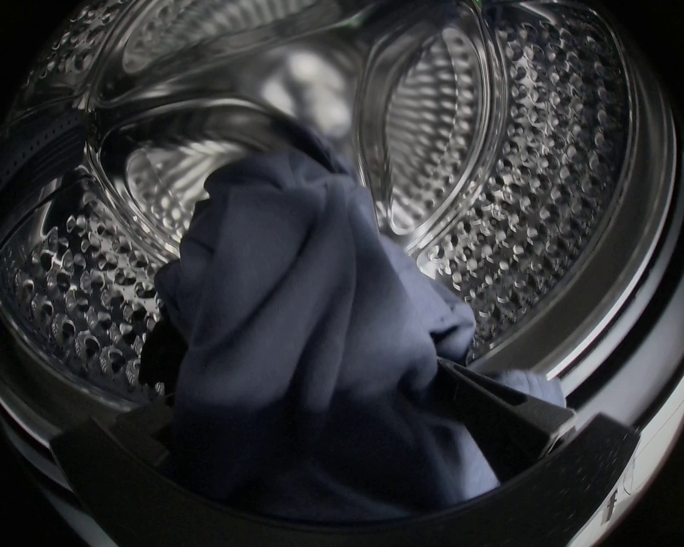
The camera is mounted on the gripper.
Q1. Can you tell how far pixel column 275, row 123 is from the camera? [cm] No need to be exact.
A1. 12

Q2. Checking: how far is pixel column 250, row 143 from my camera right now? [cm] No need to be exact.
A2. 13

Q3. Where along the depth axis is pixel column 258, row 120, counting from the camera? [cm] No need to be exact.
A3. 12

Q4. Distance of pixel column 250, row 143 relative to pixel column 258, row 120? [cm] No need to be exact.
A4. 2

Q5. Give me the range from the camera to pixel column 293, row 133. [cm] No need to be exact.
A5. 13

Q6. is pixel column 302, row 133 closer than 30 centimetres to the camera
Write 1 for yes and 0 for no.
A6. 1

